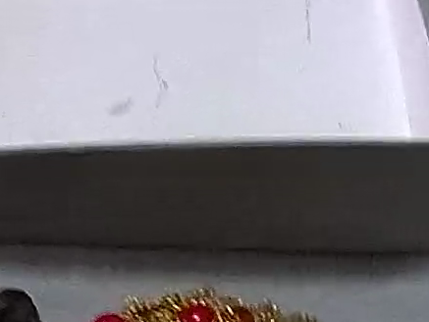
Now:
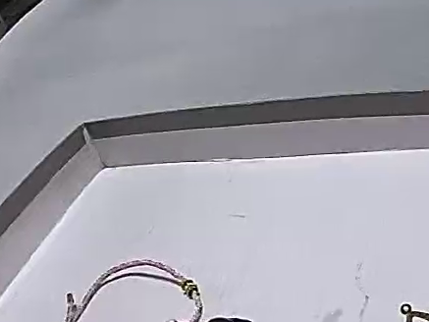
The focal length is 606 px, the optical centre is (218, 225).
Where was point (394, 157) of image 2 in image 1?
out of view
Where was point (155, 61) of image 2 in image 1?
out of view
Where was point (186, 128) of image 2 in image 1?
out of view
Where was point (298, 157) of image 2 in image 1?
out of view
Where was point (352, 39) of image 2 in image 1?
out of view
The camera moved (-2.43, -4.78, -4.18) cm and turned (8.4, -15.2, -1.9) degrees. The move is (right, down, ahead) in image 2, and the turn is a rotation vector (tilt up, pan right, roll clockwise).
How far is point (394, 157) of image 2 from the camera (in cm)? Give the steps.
In image 1: out of view, so can't triangulate
Depth by eye ≈ 32.4 cm
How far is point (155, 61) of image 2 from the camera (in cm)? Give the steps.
In image 1: out of view, so can't triangulate
Depth by eye ≈ 56.7 cm
